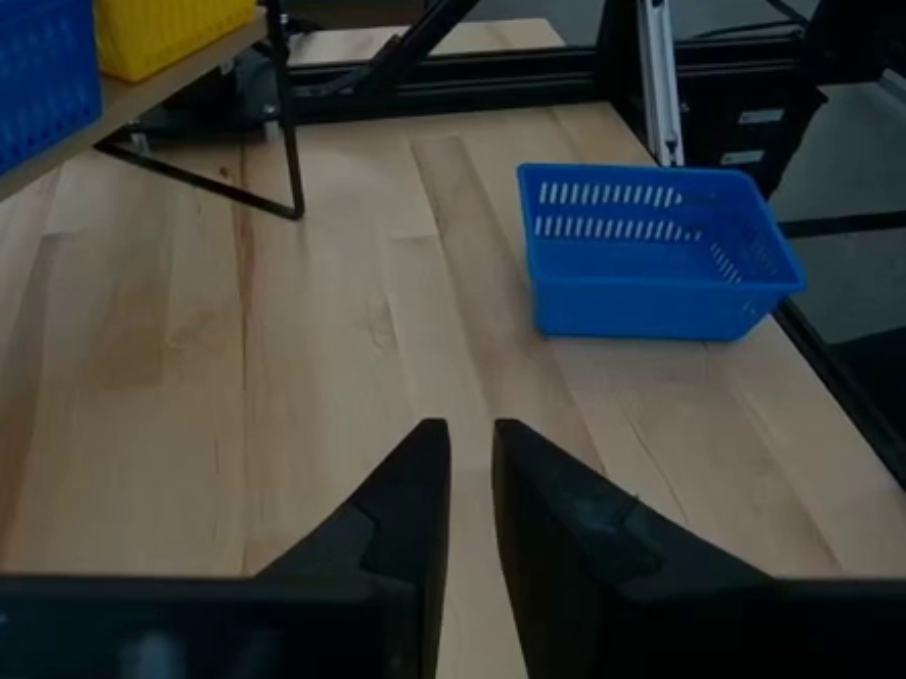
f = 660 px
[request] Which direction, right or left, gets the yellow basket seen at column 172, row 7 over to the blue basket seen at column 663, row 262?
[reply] right
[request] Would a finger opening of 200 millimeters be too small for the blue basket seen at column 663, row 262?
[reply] No
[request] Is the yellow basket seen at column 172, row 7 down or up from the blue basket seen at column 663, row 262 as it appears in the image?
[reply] up
